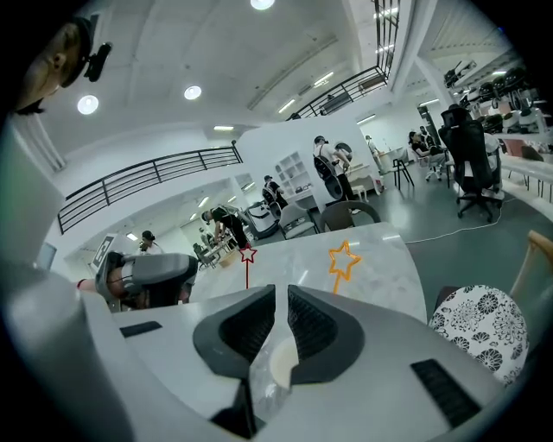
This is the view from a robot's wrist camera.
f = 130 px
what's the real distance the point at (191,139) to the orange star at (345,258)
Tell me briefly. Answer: 5.49m
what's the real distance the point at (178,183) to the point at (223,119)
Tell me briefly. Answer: 3.31m
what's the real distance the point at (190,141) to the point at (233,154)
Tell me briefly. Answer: 1.68m
